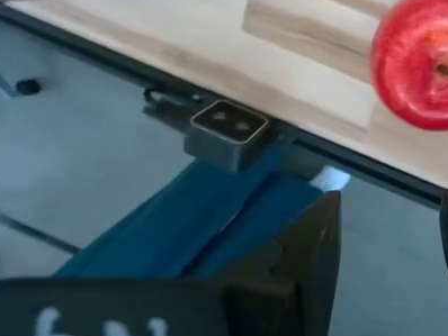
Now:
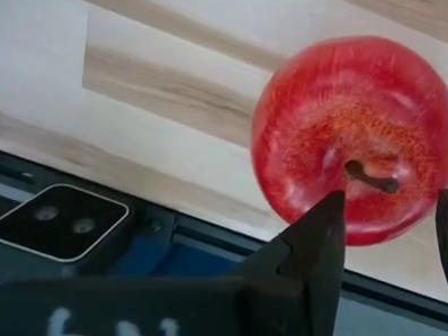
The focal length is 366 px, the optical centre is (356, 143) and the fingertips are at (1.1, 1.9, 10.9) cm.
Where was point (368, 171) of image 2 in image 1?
out of view
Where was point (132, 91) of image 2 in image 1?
[276, 34]
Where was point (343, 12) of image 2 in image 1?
out of view
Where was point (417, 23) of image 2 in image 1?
out of view
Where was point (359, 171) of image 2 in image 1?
[446, 69]
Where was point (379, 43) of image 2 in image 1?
out of view
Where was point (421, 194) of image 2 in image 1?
out of view
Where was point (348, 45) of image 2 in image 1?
out of view
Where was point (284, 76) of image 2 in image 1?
[401, 8]
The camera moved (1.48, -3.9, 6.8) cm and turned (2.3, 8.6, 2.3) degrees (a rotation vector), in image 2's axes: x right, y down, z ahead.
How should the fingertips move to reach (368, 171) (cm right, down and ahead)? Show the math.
Same point in image 1: out of view, so can't triangulate
Depth by eye ≈ 11.7 cm
Right of the camera = (x − centre x) × depth ÷ focal length = (368 − 356) × 11.7 ÷ 366 = 0.4 cm
Down from the camera = (y − centre y) × depth ÷ focal length = (171 − 143) × 11.7 ÷ 366 = 0.9 cm
Offset = (right, down, depth) − fingertips = (0.4, 0.9, 11.7) − (1.1, 1.9, 10.9) = (-0.7, -1.0, 0.8) cm
Would the fingertips close on that exact spot? maybe
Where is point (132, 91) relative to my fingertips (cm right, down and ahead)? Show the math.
Same point in image 1: (276, 34)
Lens distortion: small
Without the rotation = (276, 34) rotated by (-2.3, -8.6, -2.3) degrees = (213, 50)
Disparity in x = 213 − 132 = 81 px
Pixels from centre = 213 − 356 = -143 px
Depth = (focal length × move right − pixels from centre × move ahead) ÷ disparity = (366 × 1.48 − (-143) × 6.8) ÷ 81 = (541.68 − (-972.4)) ÷ 81 = 1514.08 ÷ 81 = 18.7 cm
Right of the camera = (x − centre x) × depth ÷ focal length = (132 − 356) × 18.7 ÷ 366 = -11.4 cm
Down from the camera = (y − centre y) × depth ÷ focal length = (91 − 143) × 18.7 ÷ 366 = -2.7 cm
Offset = (right, down, depth) − fingertips = (-11.4, -2.7, 18.7) − (1.1, 1.9, 10.9) = (-12.5, -4.6, 7.8) cm
Would the fingertips close on that exact spot? no
